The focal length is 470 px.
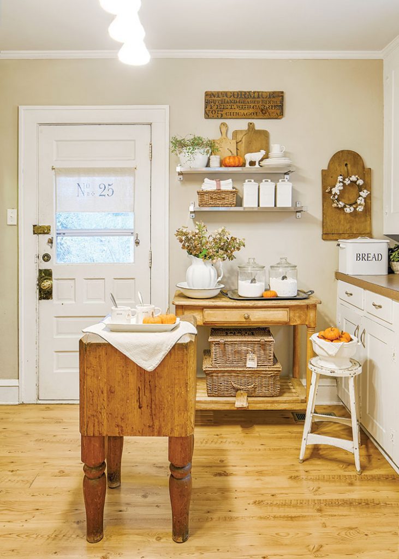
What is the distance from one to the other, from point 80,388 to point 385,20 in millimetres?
2822

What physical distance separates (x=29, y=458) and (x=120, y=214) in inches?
69.2

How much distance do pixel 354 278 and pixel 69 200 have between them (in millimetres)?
2107

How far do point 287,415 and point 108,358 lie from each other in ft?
6.25

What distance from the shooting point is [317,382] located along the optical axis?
2.62 m

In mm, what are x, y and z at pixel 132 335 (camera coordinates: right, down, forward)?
(-263, 219, 1835)

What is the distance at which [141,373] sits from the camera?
1.81 m

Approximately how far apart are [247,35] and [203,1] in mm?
576

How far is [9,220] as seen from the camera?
3486 mm

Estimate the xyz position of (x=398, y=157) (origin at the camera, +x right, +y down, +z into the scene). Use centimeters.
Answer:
(138, -84, 324)

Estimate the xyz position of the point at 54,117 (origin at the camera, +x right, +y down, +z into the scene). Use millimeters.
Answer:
(-1066, -1192, 3439)

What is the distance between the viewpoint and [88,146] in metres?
3.46

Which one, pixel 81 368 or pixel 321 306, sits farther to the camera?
pixel 321 306

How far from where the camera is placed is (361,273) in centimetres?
320

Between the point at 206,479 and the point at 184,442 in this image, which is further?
the point at 206,479

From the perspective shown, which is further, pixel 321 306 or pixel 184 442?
pixel 321 306

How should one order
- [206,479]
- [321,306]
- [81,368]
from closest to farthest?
[81,368], [206,479], [321,306]

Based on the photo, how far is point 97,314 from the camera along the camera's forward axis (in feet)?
11.6

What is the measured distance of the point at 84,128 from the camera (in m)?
3.46

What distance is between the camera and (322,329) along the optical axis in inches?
140

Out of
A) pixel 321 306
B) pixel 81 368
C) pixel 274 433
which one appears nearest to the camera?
pixel 81 368

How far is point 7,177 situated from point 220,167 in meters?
1.58

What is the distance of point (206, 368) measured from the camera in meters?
3.05
